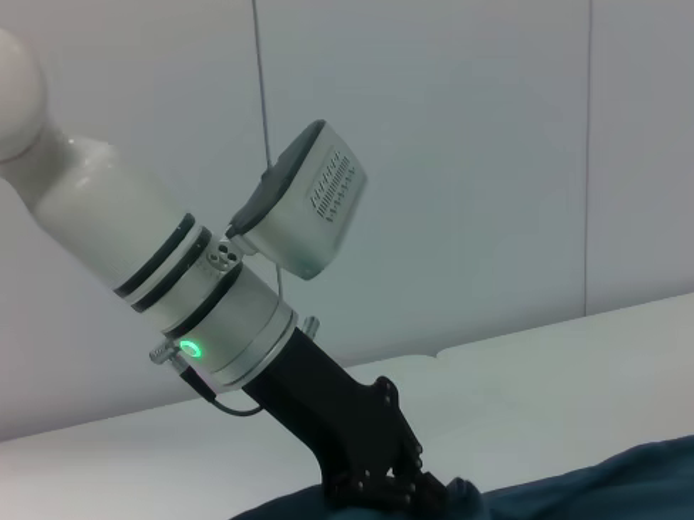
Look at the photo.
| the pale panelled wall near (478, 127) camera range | 0.909 meters |
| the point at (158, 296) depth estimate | 0.450 meters |
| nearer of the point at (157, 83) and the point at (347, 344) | the point at (157, 83) |
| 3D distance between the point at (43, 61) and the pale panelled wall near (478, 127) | 0.431 meters |
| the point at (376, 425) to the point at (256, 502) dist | 0.207 meters |
